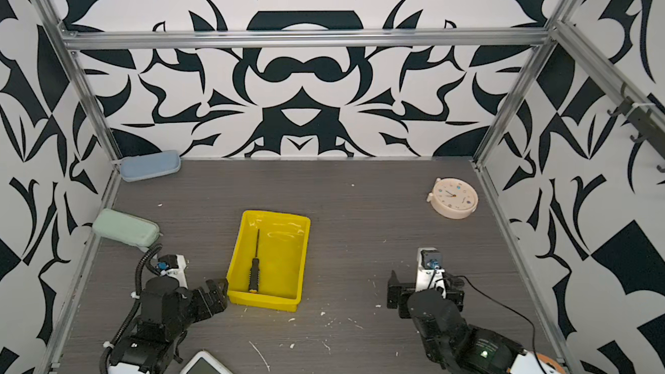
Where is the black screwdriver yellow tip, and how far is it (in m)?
(254, 275), 0.945 m
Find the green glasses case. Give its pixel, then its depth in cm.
(130, 228), 103.9 cm
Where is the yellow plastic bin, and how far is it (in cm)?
(283, 244), 103.9 cm
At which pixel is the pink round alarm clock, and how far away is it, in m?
(453, 198), 1.101 m
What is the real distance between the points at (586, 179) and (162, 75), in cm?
106.1
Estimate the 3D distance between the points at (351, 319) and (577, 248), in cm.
54.0
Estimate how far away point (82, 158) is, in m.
1.080
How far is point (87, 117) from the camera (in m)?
1.109
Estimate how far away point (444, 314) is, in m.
0.566
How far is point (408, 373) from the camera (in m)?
0.823
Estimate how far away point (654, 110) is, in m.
0.687
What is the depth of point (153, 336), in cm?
64.5
